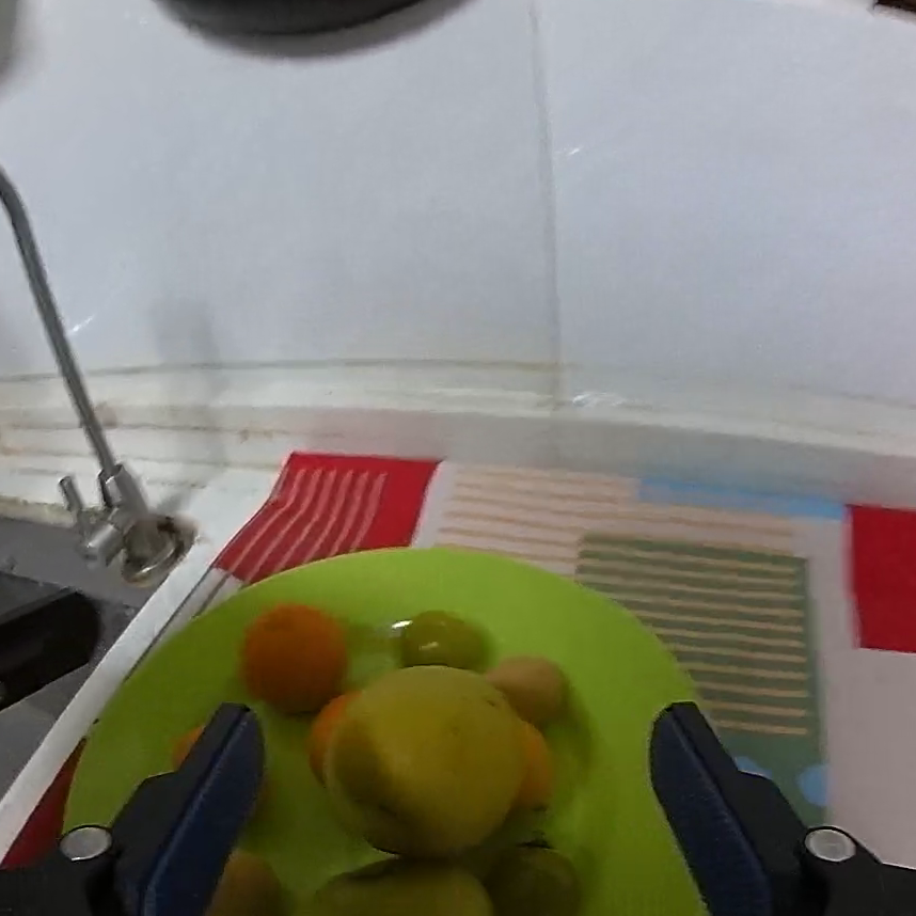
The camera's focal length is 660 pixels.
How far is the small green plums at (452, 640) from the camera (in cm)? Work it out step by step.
Actual size ≈ 3.3 cm
Endpoints: (399, 637), (485, 642)
Apparent size = sqrt((485 - 399)^2 + (642 - 637)^2) = 86 px
Depth = focal length * actual size / apparent size = 660 * 3.3 / 86 = 25.3 cm
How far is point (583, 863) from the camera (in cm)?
17.9
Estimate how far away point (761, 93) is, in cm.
20.6
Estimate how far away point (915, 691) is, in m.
0.214
